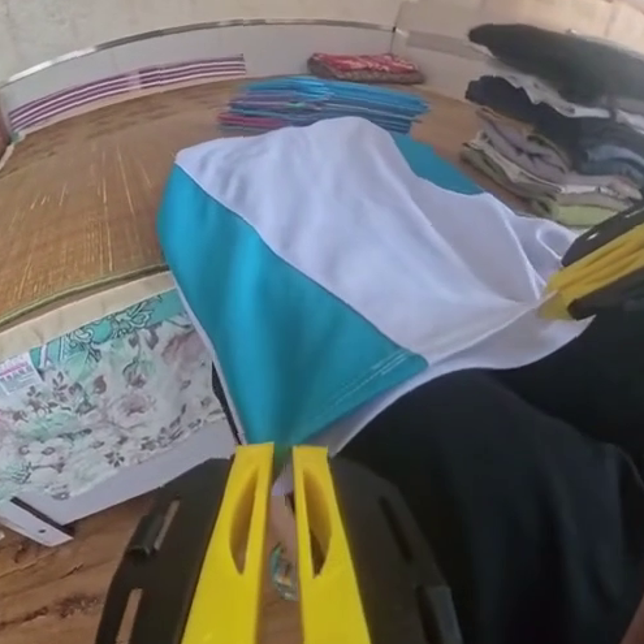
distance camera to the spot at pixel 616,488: 13 centimeters
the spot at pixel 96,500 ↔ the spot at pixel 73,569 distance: 20 centimeters
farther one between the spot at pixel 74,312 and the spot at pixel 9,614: The spot at pixel 9,614
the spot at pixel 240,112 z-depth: 89 centimeters
